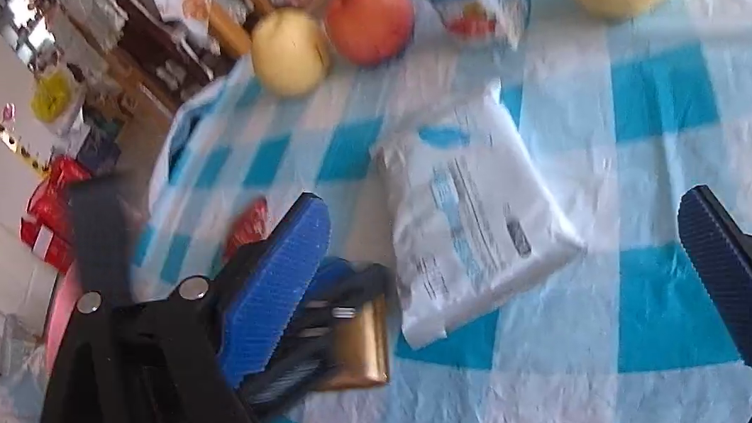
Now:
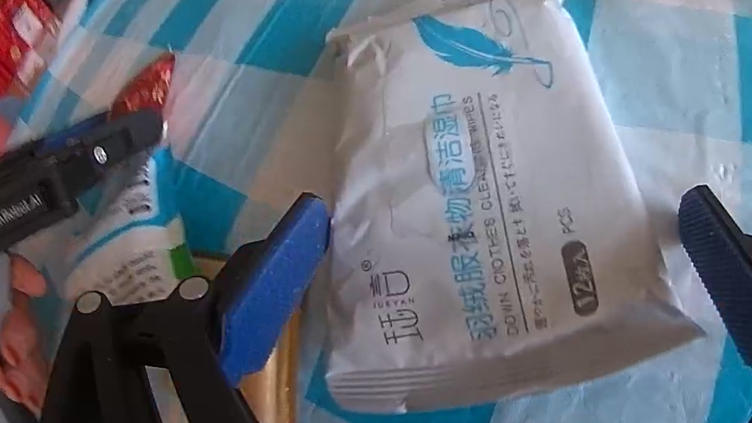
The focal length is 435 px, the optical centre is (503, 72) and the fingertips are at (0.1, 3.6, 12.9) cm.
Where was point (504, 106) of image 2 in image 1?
[469, 162]
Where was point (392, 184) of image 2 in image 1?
[419, 215]
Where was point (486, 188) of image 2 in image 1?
[465, 204]
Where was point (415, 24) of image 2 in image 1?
[417, 132]
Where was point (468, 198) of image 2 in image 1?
[457, 211]
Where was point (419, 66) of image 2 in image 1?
[422, 153]
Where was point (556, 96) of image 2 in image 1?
[495, 150]
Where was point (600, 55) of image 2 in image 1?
[527, 117]
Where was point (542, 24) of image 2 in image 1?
[484, 113]
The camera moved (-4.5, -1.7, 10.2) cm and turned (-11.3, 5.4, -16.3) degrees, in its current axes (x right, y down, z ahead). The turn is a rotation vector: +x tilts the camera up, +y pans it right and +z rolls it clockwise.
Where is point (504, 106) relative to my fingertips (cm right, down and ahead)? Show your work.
Same point in image 1: (469, 162)
Lens distortion: small
With the camera's turn undone = (469, 162) rotated by (11.3, -5.4, 16.3) degrees = (417, 58)
Disparity in x = 417 − 504 = -87 px
Pixels from centre = 417 − 503 = -86 px
Depth = (focal length × move right − pixels from centre × move ahead) / disparity = (435 × (-4.5) − (-86) × 10.2) / (-87) = (-1957.5 − (-877.2)) / (-87) = -1080.3 / (-87) = 12.4 cm
Right of the camera = (x − centre x) × depth / focal length = (504 − 503) × 12.4 / 435 = 0.0 cm
Down from the camera = (y − centre y) × depth / focal length = (106 − 72) × 12.4 / 435 = 1.0 cm
Offset = (right, down, depth) − fingertips = (0.0, 1.0, 12.4) − (0.1, 3.6, 12.9) = (-0.1, -2.6, -0.5) cm
Between the fingers? no
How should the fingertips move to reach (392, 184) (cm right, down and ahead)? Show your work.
Same point in image 1: (419, 215)
Lens distortion: small
With the camera's turn undone = (419, 215) rotated by (11.3, -5.4, 16.3) degrees = (355, 94)
Disparity in y = 94 − 184 = -90 px
Pixels from centre = 94 − 72 = 22 px
Depth = (focal length × move down − pixels from centre × move ahead) / disparity = (435 × (-1.7) − 22 × 10.2) / (-90) = (-739.5 − 224.4) / (-90) = -963.9 / (-90) = 10.7 cm
Right of the camera ≈ -2.9 cm
Down from the camera ≈ 2.9 cm
Offset = (right, down, depth) − fingertips = (-2.9, 2.9, 10.7) − (0.1, 3.6, 12.9) = (-3.0, -0.7, -2.2) cm
Between the fingers? maybe
